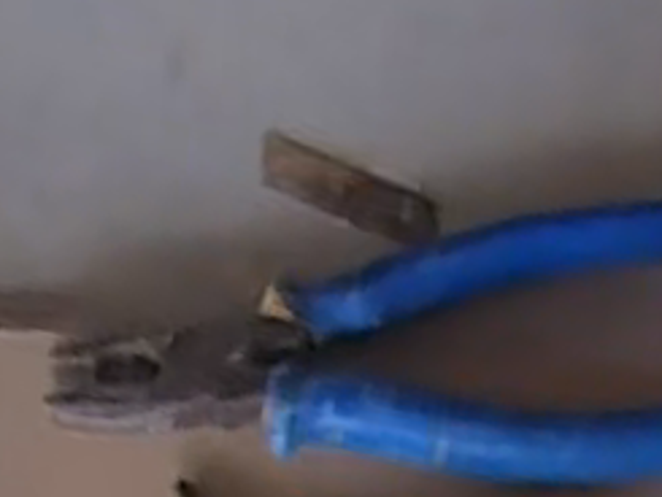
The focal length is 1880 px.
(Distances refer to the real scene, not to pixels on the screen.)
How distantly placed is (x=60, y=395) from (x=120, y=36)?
0.14 m

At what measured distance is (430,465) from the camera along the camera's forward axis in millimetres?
484

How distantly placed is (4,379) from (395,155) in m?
0.13

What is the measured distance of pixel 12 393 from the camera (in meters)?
0.52

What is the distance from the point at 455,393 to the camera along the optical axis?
49.2 centimetres

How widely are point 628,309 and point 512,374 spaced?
0.04m

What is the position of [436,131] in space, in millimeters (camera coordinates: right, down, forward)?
(32, -35, 570)

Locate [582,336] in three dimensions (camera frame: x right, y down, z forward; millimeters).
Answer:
(69, 24, 511)

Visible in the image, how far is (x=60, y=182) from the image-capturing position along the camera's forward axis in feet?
1.85

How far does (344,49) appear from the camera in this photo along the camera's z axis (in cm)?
58.9

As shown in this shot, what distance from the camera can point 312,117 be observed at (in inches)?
22.58

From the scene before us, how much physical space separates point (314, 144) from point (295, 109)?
1.7cm

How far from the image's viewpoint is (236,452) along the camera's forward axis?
495mm

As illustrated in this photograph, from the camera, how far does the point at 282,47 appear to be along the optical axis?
1.939ft

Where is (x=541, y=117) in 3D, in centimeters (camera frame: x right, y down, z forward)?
(6.4, -4.0, 57.2)

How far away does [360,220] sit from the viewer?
54.9 cm

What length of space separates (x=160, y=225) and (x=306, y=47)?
0.08 m
